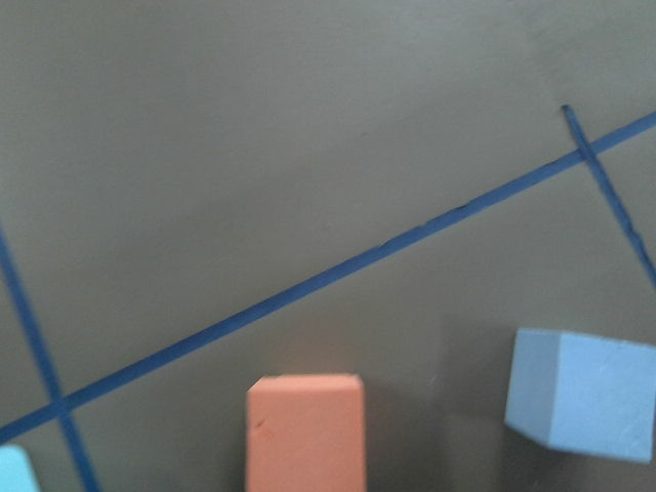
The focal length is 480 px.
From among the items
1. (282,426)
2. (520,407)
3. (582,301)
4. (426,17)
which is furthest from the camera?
(426,17)

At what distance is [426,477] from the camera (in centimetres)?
31.1

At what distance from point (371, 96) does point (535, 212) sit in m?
0.144

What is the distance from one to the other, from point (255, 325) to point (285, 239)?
0.062m

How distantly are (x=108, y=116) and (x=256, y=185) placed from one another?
117mm

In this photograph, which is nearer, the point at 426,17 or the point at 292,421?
the point at 292,421

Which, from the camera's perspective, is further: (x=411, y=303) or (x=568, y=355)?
(x=411, y=303)

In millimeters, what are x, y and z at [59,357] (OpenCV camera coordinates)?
(-177, 72, 313)

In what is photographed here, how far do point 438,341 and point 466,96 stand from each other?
0.178m

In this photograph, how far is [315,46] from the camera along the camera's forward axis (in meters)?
0.349

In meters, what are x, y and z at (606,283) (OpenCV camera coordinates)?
(0.195, 0.025, 0.333)

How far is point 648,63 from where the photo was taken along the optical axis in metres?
0.359

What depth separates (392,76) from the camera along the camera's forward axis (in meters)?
0.348

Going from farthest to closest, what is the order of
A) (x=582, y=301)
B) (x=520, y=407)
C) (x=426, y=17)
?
(x=426, y=17) > (x=582, y=301) > (x=520, y=407)

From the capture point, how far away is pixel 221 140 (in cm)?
33.7

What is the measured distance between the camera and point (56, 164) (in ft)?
1.085

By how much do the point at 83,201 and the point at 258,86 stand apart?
14.6 centimetres

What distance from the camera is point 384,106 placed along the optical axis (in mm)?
345

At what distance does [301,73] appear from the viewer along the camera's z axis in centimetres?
34.6

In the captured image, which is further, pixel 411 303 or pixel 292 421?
pixel 411 303

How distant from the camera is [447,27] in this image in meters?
0.355

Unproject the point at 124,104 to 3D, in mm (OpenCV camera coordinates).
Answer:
(-145, -102, 338)

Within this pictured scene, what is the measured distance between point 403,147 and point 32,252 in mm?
266
